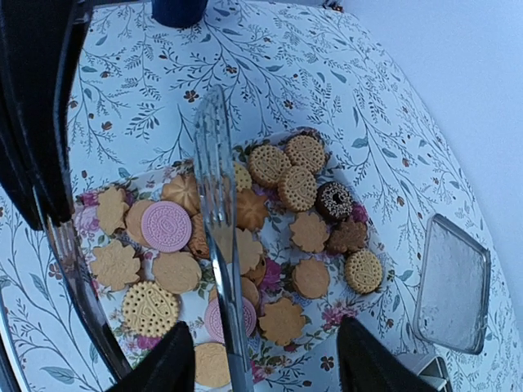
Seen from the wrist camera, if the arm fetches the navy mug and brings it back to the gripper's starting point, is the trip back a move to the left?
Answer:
no
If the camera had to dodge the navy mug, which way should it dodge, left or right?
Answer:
right
